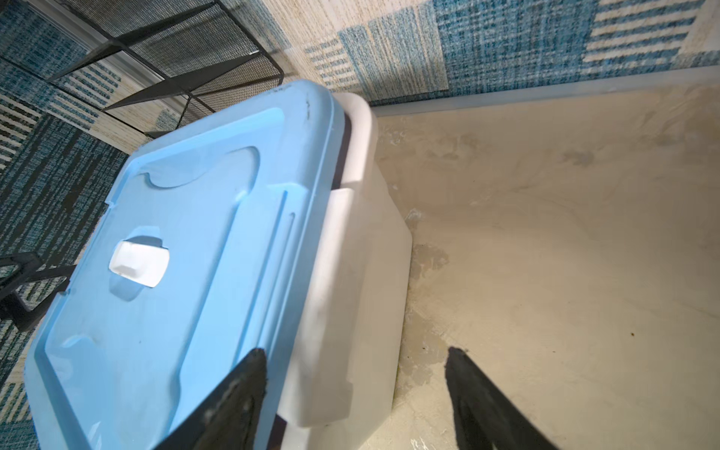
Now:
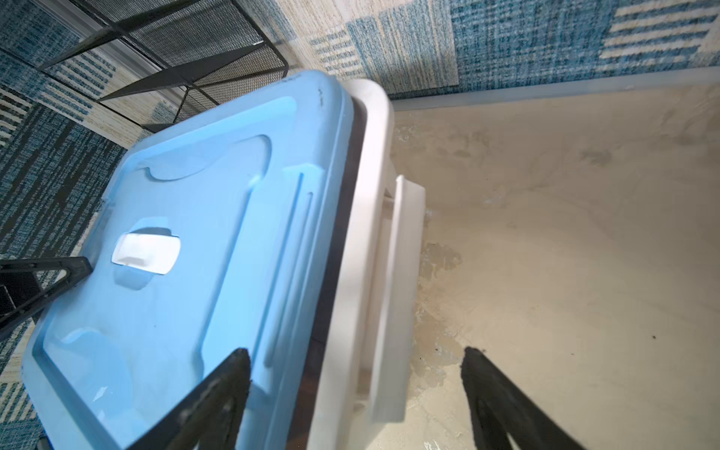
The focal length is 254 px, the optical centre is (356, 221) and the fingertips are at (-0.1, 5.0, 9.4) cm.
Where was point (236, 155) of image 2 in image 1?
[226, 166]
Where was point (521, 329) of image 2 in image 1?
[505, 327]
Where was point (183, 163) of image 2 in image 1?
[179, 171]
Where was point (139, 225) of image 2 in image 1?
[135, 233]
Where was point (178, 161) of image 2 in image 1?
[174, 168]
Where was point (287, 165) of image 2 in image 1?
[271, 182]
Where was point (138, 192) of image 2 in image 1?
[136, 199]
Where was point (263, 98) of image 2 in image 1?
[253, 108]
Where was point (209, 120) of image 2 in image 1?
[203, 129]
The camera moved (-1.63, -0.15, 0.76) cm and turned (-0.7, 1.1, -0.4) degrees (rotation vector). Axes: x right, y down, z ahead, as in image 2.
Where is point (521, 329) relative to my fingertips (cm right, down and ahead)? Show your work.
Same point in image 1: (505, 327)
Lens distortion: small
Without the rotation = (505, 327) rotated by (0.7, -1.1, 0.4) degrees = (497, 323)
Parallax in x = 497 - 521 = -24 px
Pixels from centre = 497 - 356 = 141 px
Depth = (focal length * move right - pixels from centre * move ahead) / parallax = (254 * (-1.63) - 141 * 0.76) / (-24) = (-414.02 - 107.16) / (-24) = -521.18 / (-24) = 21.7 cm
Right of the camera ~ 14.2 cm
Down from the camera ~ 8.6 cm
Offset = (right, down, depth) - fingertips = (14.2, 8.6, 21.7) - (-0.1, 5.0, 9.4) = (14.3, 3.6, 12.3) cm
Between the fingers? no
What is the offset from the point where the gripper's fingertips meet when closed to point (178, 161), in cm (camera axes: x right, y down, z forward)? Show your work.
Same point in image 1: (174, 168)
Lens distortion: small
Without the rotation = (174, 168) rotated by (0.7, -1.1, 0.4) degrees = (166, 163)
Parallax in x = 166 - 178 = -12 px
Pixels from centre = 166 - 356 = -190 px
Depth = (focal length * move right - pixels from centre * move ahead) / parallax = (254 * (-1.63) - (-190) * 0.76) / (-12) = (-414.02 - (-144.4)) / (-12) = -269.62 / (-12) = 22.5 cm
Right of the camera ~ -15.8 cm
Down from the camera ~ -5.0 cm
Offset = (right, down, depth) - fingertips = (-15.8, -5.0, 22.5) - (-0.1, 5.0, 9.4) = (-15.7, -10.0, 13.1) cm
Between the fingers? no
